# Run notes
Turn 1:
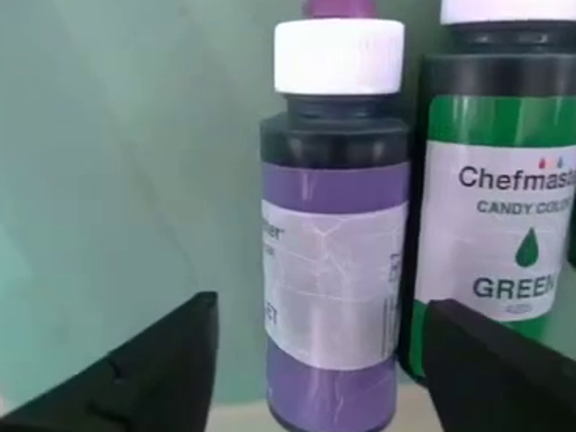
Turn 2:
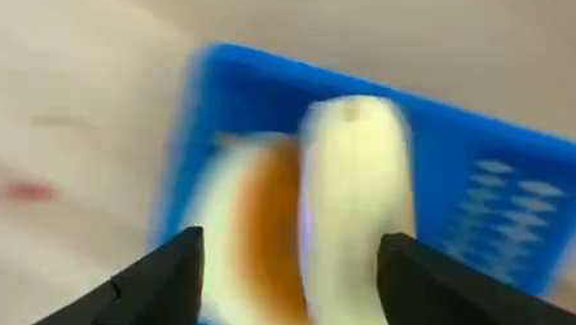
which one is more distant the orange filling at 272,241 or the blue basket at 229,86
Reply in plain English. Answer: The blue basket is further.
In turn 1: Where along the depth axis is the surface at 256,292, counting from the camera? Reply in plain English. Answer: I'd say 6.0 in.
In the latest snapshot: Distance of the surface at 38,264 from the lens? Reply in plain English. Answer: It's roughly 7.6 in from the lens.
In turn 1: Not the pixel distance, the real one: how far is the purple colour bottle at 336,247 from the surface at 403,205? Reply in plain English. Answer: Around 0.7 in, point to point.
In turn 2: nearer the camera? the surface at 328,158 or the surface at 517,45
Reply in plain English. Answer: The surface at 328,158 is closest.
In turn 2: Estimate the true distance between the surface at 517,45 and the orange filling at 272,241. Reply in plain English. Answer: roughly 5.9 in
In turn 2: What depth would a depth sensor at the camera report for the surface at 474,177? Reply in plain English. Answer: About 8.6 in.
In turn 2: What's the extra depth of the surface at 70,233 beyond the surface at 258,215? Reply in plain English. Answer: That's about 2.1 in.
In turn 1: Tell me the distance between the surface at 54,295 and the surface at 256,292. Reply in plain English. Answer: Just about 2.6 in.
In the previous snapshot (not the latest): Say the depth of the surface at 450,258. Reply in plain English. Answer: Close to 4.4 in.
